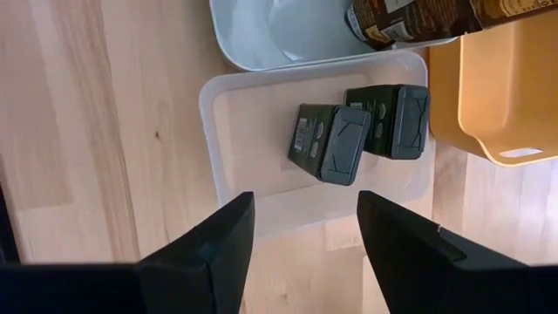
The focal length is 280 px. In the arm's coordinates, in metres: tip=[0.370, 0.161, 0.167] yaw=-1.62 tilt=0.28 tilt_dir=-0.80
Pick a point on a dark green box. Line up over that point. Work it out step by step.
Dark green box: pixel (332, 126)
Going straight down, the gripper lands at: (255, 148)
Error right in the picture: about 0.047 m
Error up in the picture: about 0.025 m
Picture right, in the arm's axes = (cos(yaw), sin(yaw)) = (cos(-1.62), sin(-1.62)) = (-0.049, -0.999)
Picture up, in the arm's axes = (-sin(yaw), cos(yaw)) = (0.999, -0.049)
Move = error right * picture right + error up * picture up = 0.047 * (-0.049, -0.999) + 0.025 * (0.999, -0.049) = (0.023, -0.048) m
New position = tip + move = (0.370, 0.161) + (0.023, -0.048) = (0.393, 0.113) m
Length of the move = sqrt(0.023^2 + (-0.048)^2) = 0.053 m
Lined up to begin with (within 0.02 m)? 0.053 >= 0.02, so no
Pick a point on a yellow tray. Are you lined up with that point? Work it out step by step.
Yellow tray: pixel (493, 69)
Going straight down, the gripper lands at: (255, 148)
Error right in the picture: about 0.277 m
Error up in the picture: about 0.087 m
Picture right, in the arm's axes = (cos(yaw), sin(yaw)) = (cos(-1.62), sin(-1.62)) = (-0.049, -0.999)
Picture up, in the arm's axes = (-sin(yaw), cos(yaw)) = (0.999, -0.049)
Move = error right * picture right + error up * picture up = 0.277 * (-0.049, -0.999) + 0.087 * (0.999, -0.049) = (0.073, -0.281) m
New position = tip + move = (0.370, 0.161) + (0.073, -0.281) = (0.443, -0.120) m
Length of the move = sqrt(0.073^2 + (-0.281)^2) = 0.290 m
Lined up (within 0.02 m)? 0.290 >= 0.02, so no
